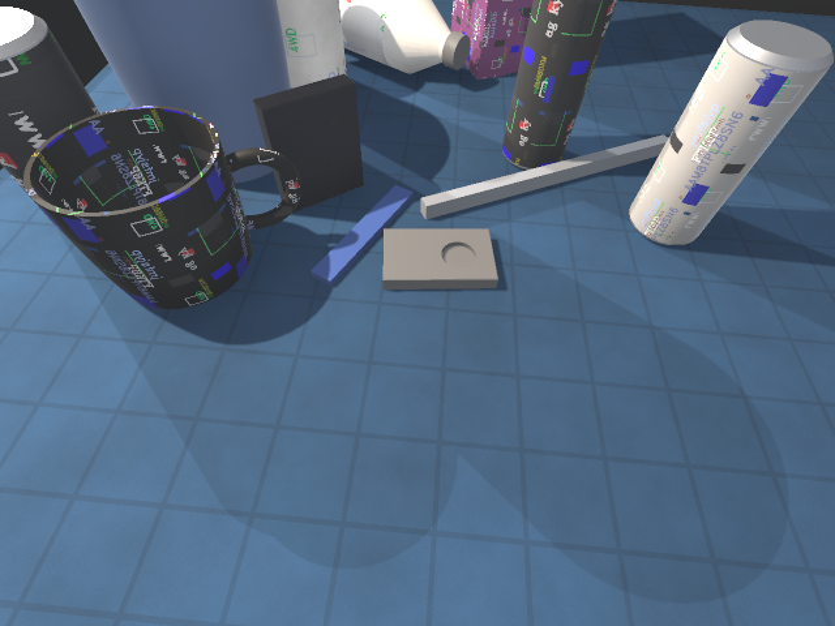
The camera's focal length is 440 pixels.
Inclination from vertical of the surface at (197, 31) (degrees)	1°
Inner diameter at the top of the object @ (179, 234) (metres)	0.092 m
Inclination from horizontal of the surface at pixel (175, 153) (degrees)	88°
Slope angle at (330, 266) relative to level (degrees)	1°
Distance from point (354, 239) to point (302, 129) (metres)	0.079 m
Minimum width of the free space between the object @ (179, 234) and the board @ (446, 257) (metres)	0.061 m
